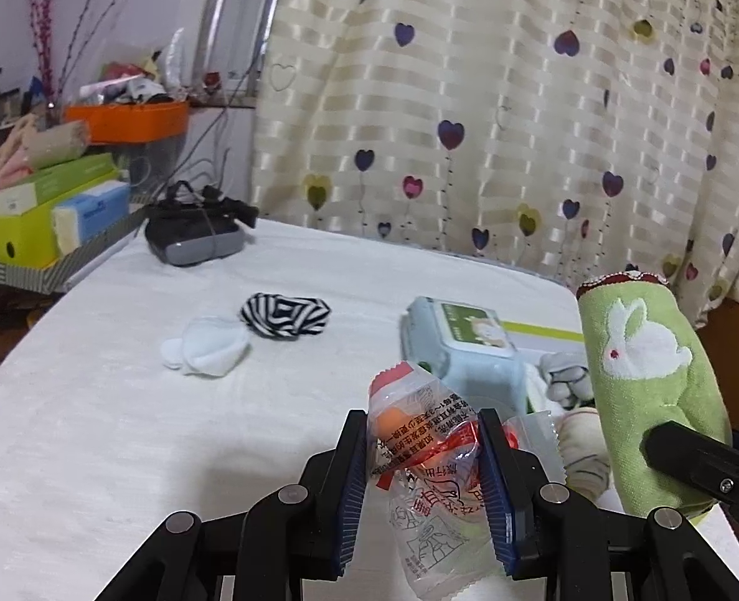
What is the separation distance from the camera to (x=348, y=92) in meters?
0.661

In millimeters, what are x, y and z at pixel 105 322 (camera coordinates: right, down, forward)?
(-293, 20, 350)

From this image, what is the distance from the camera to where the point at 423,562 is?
100 millimetres

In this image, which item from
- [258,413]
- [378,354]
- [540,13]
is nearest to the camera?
[258,413]

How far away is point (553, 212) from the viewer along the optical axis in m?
0.779

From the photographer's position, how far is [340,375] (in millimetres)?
355

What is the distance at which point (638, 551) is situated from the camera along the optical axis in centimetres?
5.1

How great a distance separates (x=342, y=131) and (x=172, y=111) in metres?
0.376

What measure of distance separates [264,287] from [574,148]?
2.254 ft

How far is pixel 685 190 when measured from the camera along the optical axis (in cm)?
71.1

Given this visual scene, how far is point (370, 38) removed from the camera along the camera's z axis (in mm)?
607

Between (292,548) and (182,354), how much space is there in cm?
26.1

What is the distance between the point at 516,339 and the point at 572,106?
57.7cm

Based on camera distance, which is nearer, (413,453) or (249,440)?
(413,453)

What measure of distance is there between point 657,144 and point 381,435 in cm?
99.0

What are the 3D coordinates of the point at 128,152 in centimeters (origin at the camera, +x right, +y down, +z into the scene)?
(-52.0, -31.5, 65.5)

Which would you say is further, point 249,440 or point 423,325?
point 423,325

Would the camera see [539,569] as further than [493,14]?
No

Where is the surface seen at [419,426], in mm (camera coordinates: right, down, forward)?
(13, 35, 101)

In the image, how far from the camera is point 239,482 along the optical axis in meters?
0.238

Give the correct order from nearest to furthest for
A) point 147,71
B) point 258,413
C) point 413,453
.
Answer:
1. point 413,453
2. point 258,413
3. point 147,71

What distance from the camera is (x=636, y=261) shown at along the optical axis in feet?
2.715

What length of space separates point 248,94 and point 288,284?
567 mm
